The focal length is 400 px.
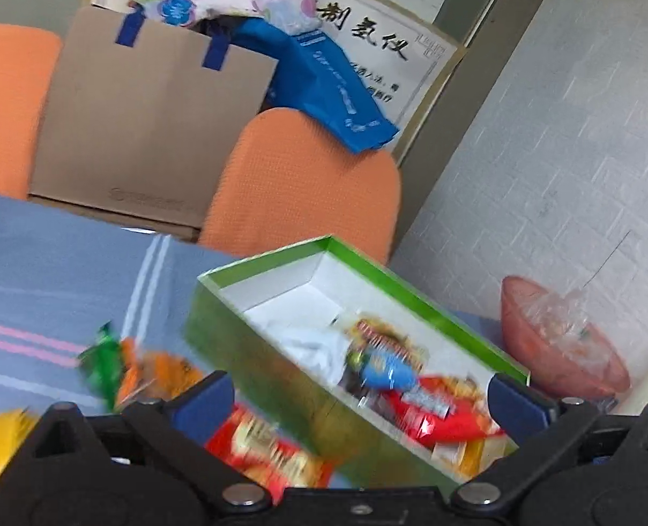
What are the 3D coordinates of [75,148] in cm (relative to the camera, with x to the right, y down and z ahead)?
(-45.8, -21.2, 60.0)

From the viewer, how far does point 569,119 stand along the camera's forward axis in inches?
28.13

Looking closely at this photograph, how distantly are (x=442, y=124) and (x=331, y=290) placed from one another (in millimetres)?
783

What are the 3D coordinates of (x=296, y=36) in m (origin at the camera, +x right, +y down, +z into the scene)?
(-0.068, -0.488, 0.755)

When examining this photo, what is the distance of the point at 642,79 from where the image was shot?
541 mm

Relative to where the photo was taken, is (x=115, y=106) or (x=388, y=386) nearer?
(x=388, y=386)

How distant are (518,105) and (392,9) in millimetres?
401

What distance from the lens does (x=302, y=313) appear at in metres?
0.413

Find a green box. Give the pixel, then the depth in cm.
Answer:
(266, 366), 26.8 cm

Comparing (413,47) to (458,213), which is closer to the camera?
(413,47)

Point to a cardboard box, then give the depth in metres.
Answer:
(148,119), 0.634 metres

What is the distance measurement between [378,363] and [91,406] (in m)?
0.217

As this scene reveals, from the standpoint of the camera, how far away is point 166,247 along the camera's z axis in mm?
405

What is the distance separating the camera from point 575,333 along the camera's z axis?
1.519 ft

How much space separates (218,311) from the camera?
0.280 m

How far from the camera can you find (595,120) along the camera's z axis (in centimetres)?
65.0

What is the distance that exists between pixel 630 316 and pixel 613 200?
0.224m

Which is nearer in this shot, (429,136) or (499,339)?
(499,339)

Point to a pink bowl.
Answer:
[566, 354]

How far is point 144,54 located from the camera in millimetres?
574
